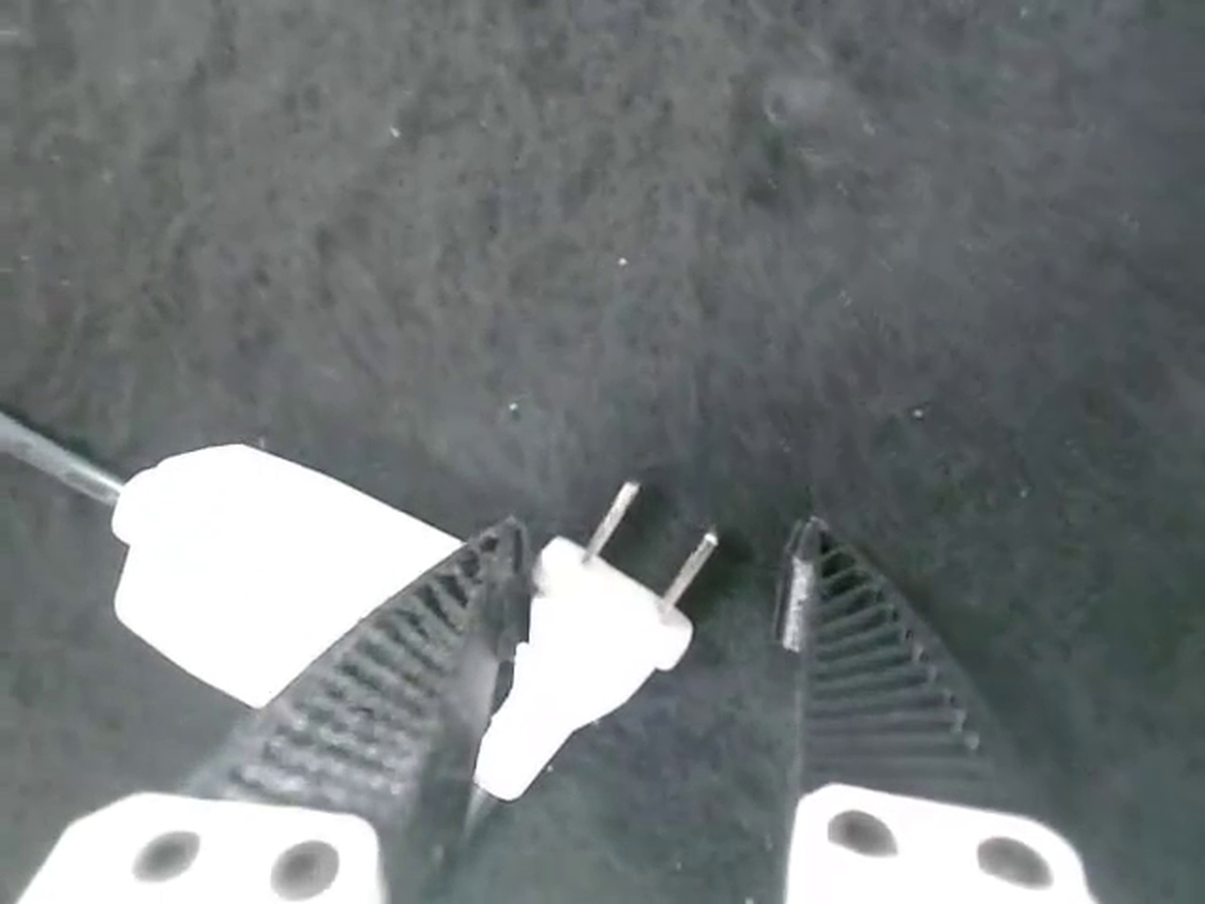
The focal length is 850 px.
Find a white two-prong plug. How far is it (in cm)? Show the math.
Position in the image: (605, 631)
Edges: (530, 630), (662, 670)
Size in pixels = sqrt((662 - 530)^2 + (670 - 630)^2) = 138 px
True size: about 2.1 cm
Distance = focal length * true size / size in pixels = 850 * 2.1 / 138 = 12.9 cm
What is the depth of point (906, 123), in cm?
11.0
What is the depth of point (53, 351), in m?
0.14
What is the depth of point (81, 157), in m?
0.13
